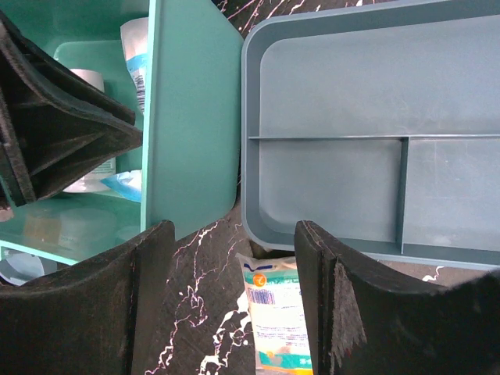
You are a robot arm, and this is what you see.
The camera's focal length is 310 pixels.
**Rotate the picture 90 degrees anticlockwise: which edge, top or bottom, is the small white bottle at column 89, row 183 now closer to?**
Bottom

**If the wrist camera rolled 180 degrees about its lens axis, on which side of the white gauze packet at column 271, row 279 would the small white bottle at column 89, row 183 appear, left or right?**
Right

